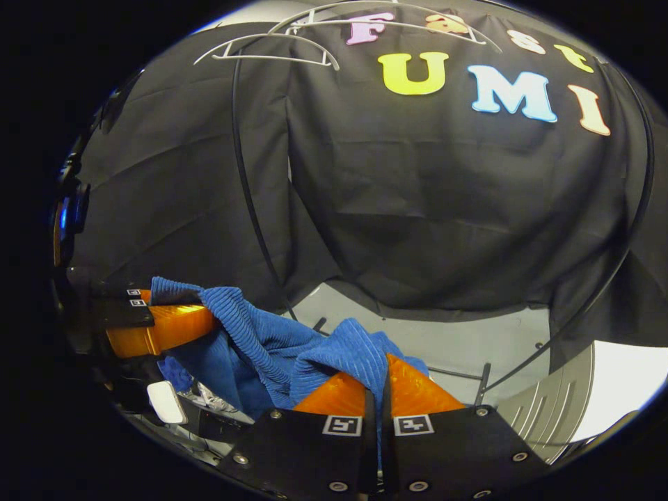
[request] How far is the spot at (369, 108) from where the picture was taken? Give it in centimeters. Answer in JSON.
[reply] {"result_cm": 69.8}
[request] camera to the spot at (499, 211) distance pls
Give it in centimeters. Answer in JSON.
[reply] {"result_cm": 63.3}
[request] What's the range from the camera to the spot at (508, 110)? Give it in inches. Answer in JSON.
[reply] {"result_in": 17.9}
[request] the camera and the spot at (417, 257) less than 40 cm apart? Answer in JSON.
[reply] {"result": false}
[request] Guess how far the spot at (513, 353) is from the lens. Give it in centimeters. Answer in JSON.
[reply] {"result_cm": 63.1}
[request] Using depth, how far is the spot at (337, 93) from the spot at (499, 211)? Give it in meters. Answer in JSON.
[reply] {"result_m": 0.847}
